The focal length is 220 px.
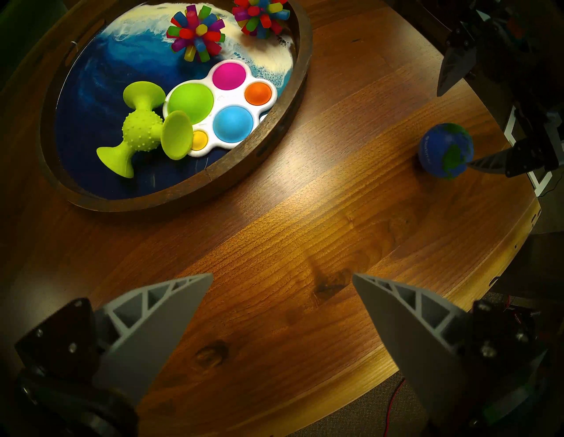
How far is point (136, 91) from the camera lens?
212 millimetres

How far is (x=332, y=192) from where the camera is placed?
0.852 feet

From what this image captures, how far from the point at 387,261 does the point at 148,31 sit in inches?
19.37

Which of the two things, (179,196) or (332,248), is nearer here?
(179,196)

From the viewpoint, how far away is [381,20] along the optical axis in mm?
289

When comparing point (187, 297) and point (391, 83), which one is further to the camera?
point (391, 83)

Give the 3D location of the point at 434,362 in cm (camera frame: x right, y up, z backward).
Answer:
(4.6, -4.3, -5.5)

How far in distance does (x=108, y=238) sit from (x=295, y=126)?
0.929 ft

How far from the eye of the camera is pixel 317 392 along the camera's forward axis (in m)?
0.23

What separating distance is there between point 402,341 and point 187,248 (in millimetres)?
240

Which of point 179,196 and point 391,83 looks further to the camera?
point 391,83

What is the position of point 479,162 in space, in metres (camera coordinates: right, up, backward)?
(0.194, 0.056, -0.177)

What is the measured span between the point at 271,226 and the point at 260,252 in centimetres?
3.3

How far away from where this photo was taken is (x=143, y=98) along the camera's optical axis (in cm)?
21.8

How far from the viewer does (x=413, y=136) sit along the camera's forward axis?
268 mm

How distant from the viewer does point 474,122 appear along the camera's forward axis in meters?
0.27

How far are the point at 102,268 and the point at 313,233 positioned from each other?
27.8cm

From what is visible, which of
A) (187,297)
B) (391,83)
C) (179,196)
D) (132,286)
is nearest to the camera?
(187,297)

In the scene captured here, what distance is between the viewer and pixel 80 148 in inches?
9.96

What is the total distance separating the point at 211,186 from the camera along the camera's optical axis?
222 millimetres

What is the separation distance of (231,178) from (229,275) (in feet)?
0.37

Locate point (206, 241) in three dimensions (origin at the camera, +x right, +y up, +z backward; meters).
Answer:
(-0.090, -0.027, -0.253)

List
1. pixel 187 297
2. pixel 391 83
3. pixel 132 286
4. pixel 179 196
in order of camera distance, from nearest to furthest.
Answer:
pixel 187 297 < pixel 179 196 < pixel 132 286 < pixel 391 83
